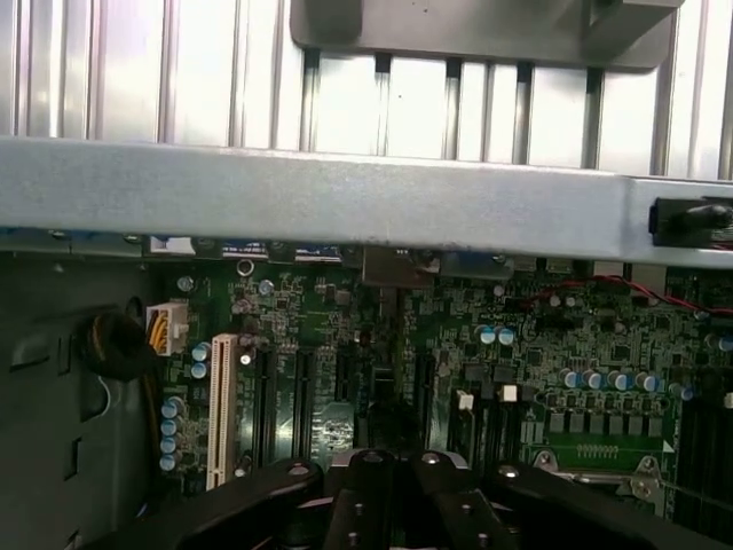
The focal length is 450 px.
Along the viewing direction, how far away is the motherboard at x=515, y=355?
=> approximately 235 mm
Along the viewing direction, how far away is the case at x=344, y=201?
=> approximately 83 mm
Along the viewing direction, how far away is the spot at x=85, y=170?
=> approximately 82 mm
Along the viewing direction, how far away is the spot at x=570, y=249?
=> approximately 84 mm
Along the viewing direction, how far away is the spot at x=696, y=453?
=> approximately 236 mm
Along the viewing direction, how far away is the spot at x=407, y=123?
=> approximately 250 mm
